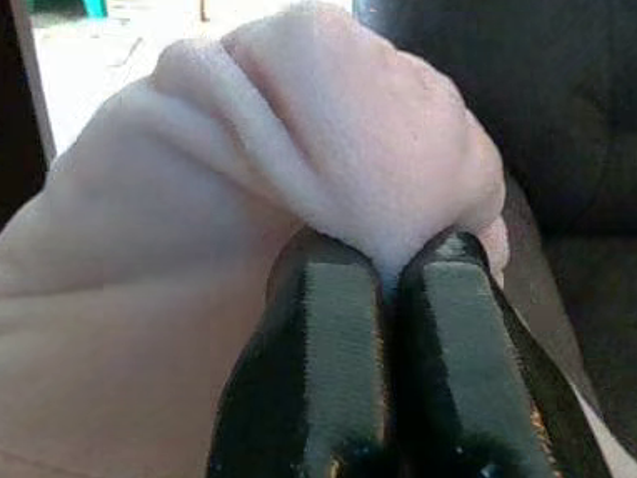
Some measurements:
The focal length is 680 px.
Find the depth of the spot at pixel x=94, y=400. In millimeters, please. Roughly is fine. Just the number.
=> 117
distance from the spot at pixel x=631, y=215 to the spot at pixel x=265, y=35 (millimeters)? Roughly is fine. Just the number.
=> 766
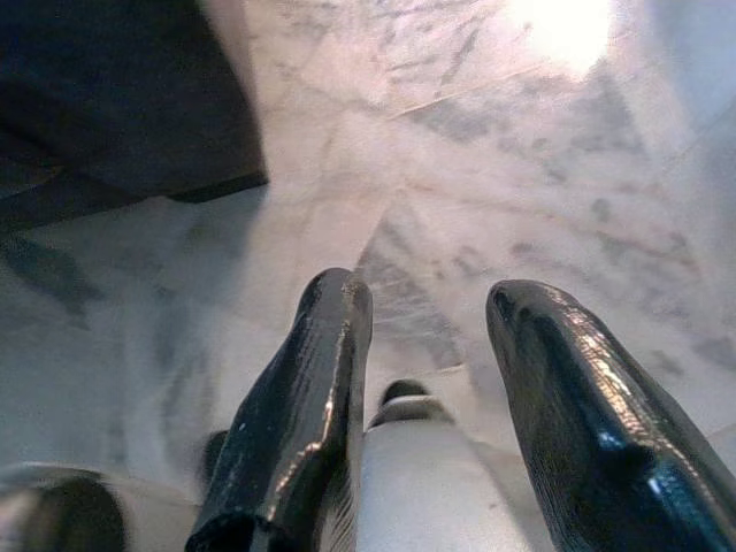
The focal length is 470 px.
Find the depth of the spot at pixel x=458, y=152. In millimeters, please. Roughly is fine. Just the number.
=> 654
distance from the spot at pixel x=112, y=148 to the spot at pixel x=204, y=47 (millimeters)? Roughly is fine. Just the number.
=> 160
